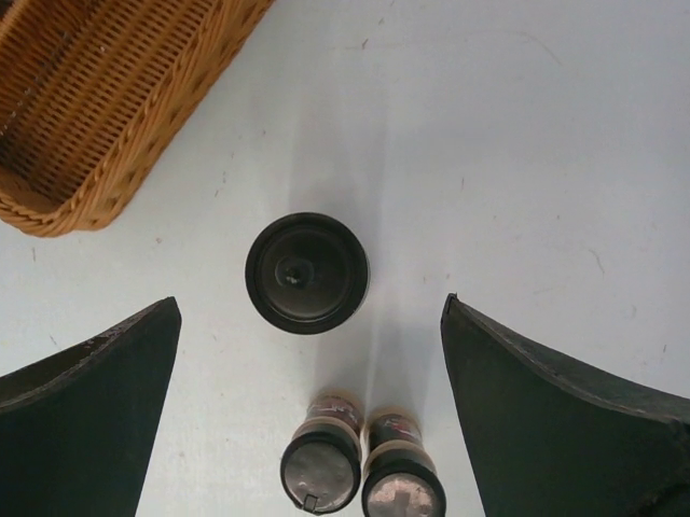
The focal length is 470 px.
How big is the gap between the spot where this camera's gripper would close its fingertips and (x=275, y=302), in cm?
8.3

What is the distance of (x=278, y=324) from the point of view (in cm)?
22.9

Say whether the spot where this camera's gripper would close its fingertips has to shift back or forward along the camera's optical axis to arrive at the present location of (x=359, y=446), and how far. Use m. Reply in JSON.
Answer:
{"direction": "forward", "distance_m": 0.103}

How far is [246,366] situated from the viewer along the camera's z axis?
338mm

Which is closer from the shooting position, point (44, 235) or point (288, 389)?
point (44, 235)

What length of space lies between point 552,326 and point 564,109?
15.3cm

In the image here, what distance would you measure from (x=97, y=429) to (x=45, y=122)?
0.35 meters

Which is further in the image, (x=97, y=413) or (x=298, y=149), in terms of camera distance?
(x=298, y=149)

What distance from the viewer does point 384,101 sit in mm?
343

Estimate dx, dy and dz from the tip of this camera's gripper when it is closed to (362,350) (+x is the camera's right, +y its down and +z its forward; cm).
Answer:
(2.4, 4.9, 18.6)

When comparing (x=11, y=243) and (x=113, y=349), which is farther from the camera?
(x=11, y=243)

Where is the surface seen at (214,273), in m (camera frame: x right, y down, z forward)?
(-0.099, 0.011, 0.343)

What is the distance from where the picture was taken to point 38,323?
347mm

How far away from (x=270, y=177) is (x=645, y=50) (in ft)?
0.91

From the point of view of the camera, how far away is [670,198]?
331 millimetres

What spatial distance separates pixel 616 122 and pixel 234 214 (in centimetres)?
27.9

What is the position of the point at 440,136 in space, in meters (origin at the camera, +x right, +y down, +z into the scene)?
(0.068, -0.088, 0.340)

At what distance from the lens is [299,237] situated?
0.23 m

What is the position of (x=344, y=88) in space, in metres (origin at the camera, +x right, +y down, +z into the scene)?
(-0.001, -0.126, 0.345)

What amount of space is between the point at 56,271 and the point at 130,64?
17.2cm

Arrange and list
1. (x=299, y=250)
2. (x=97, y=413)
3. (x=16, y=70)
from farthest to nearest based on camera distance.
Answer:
(x=16, y=70) > (x=299, y=250) > (x=97, y=413)

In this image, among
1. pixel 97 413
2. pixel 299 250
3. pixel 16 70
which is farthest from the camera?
pixel 16 70

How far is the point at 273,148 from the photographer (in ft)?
1.13

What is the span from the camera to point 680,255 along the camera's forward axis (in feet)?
1.08

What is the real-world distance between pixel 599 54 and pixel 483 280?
18.0 cm

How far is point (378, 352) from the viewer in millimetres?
335

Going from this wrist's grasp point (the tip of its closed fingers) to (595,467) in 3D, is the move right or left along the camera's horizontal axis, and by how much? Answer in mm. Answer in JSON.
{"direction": "right", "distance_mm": 50}
